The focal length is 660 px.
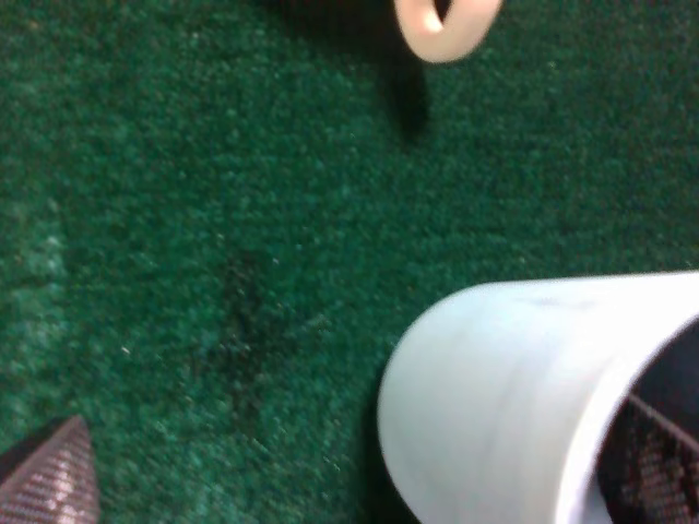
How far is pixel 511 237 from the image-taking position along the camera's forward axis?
19.2 centimetres

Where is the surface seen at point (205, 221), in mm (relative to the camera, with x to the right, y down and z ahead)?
(-36, -12, 170)

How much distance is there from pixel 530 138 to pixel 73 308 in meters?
0.13

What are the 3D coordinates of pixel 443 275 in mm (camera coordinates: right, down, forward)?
(28, 3, 186)

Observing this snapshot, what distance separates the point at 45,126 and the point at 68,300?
0.141 feet

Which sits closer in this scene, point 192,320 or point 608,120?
point 192,320

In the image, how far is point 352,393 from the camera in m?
0.18

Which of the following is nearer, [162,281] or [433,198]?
[162,281]

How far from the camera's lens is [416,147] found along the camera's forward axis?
0.19 m

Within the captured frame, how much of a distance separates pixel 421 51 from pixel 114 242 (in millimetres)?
91

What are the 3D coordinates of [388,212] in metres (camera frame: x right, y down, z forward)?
(0.012, -0.015, 0.183)

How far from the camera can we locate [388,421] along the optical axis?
6.04 inches

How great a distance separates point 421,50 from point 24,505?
0.439ft

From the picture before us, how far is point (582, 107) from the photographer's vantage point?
0.20m

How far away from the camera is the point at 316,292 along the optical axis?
0.18 meters

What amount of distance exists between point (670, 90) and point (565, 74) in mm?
37

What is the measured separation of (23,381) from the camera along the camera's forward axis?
0.16m

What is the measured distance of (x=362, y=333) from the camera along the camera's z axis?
17.8 cm

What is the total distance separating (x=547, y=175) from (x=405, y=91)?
4.9 cm

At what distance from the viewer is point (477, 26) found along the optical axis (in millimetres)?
148
